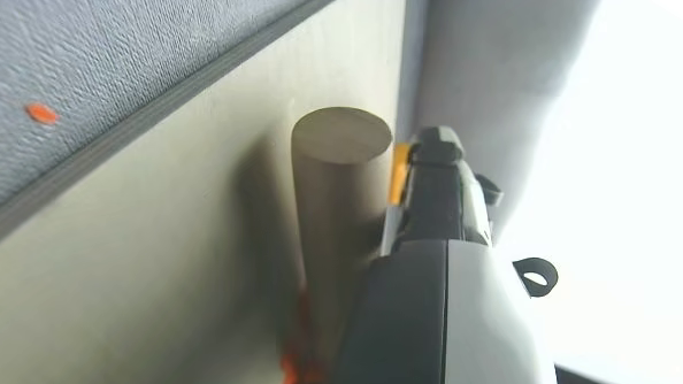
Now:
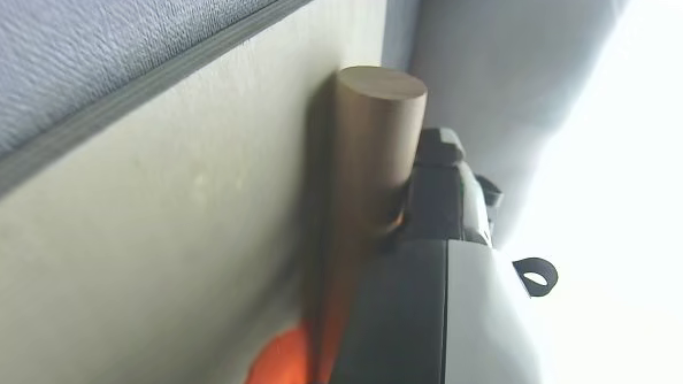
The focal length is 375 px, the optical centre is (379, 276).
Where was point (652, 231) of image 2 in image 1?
[652, 189]
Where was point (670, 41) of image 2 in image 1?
[653, 8]
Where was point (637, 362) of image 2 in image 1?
[649, 323]
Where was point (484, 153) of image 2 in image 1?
[492, 122]
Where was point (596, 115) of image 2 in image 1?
[591, 80]
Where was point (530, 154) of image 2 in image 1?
[533, 120]
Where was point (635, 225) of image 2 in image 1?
[636, 184]
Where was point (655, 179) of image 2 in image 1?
[651, 138]
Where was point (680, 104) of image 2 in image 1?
[667, 65]
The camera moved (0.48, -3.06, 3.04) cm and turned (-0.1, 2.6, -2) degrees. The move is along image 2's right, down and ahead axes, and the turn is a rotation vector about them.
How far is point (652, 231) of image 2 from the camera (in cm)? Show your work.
Same point in image 1: (652, 189)
Lens distortion: too large to triangulate
Depth by eye ≈ 28.1 cm
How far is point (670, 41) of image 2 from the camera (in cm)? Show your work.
Same point in image 1: (653, 8)
Lens distortion: too large to triangulate
Depth by eye ≈ 19.4 cm
